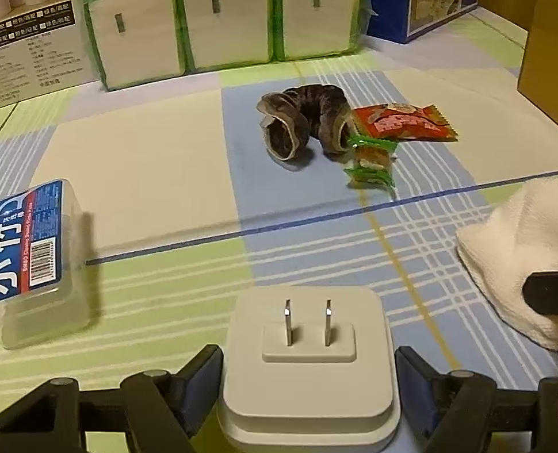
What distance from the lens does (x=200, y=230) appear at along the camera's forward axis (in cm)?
22.9

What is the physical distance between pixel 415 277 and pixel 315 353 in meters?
0.087

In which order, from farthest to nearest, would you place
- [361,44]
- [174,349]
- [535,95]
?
[361,44] > [535,95] > [174,349]

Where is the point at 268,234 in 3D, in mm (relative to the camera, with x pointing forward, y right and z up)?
(224, -6, -4)

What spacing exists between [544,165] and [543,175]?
13 mm

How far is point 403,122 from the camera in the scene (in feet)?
0.899

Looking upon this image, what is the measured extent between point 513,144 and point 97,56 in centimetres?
35.5

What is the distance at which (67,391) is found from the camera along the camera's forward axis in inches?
3.29

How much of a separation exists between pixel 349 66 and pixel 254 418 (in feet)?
1.111

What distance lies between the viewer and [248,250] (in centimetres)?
21.6

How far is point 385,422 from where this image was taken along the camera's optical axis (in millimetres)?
124

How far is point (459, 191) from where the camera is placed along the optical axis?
24.3 cm

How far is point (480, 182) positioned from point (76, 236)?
23.8 centimetres

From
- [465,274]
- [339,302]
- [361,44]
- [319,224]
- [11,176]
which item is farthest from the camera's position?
[361,44]

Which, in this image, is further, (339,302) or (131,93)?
(131,93)

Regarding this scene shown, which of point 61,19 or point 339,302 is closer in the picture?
point 339,302

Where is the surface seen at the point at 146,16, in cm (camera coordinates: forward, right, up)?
(33.0, -11.7, 18.2)

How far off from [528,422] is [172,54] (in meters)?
0.379

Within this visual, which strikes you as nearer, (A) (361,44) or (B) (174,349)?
(B) (174,349)

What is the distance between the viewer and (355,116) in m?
0.294

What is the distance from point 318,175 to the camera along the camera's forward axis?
25.8 cm

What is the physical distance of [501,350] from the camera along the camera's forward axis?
16.3 centimetres

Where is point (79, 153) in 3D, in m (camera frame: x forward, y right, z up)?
(0.295, -0.150, 0.056)
